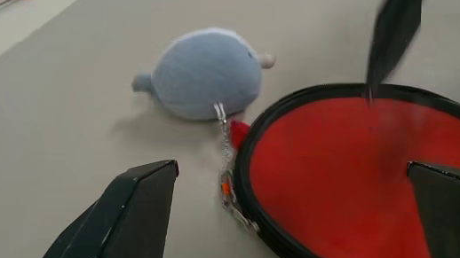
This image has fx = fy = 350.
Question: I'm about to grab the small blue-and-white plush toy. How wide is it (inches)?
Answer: 2.7 inches

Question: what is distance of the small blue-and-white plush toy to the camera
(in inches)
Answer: 9.4 inches

